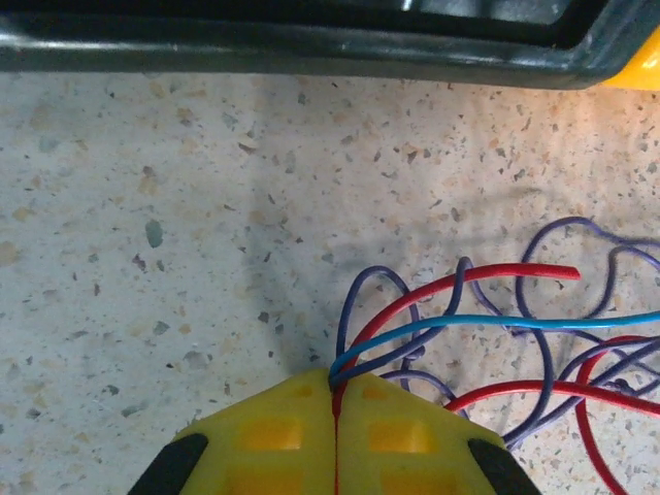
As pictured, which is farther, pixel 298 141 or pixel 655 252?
pixel 655 252

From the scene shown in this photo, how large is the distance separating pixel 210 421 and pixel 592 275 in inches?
4.31

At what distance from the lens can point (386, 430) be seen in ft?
0.234

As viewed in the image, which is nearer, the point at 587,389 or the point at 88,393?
the point at 88,393

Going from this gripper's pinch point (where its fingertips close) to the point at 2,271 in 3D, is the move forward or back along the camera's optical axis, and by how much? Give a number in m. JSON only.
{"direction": "back", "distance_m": 0.017}

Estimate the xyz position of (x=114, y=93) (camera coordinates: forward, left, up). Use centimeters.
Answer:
(8.0, 4.3, 3.1)

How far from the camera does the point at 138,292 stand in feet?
0.273

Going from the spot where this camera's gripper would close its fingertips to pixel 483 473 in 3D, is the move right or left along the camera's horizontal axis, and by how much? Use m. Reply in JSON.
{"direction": "right", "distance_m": 0.020}

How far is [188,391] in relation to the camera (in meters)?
0.087

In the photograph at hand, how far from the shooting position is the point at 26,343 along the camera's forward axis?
0.256ft

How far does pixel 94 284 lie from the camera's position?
8.1cm

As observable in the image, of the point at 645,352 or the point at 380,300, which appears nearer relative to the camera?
the point at 380,300

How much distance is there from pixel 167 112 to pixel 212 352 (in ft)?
0.170

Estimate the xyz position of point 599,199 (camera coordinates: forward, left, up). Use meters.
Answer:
(0.115, -0.078, 0.014)

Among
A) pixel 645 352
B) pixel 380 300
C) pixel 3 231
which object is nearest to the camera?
pixel 3 231

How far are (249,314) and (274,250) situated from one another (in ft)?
0.050

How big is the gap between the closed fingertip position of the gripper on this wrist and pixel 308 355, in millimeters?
11

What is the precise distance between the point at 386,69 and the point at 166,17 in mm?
34

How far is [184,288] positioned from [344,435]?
0.045 m

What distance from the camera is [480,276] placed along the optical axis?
0.329 feet

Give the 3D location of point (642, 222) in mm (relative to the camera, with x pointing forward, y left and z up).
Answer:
(120, -94, 7)

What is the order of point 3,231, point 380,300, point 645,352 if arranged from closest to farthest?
1. point 3,231
2. point 380,300
3. point 645,352

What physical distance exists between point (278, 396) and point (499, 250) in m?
0.068

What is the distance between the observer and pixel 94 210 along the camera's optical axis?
80 millimetres

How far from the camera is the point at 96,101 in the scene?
0.079m

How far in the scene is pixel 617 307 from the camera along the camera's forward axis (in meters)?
0.119

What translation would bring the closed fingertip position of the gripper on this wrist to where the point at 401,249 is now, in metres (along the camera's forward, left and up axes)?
(0.006, -0.016, 0.034)
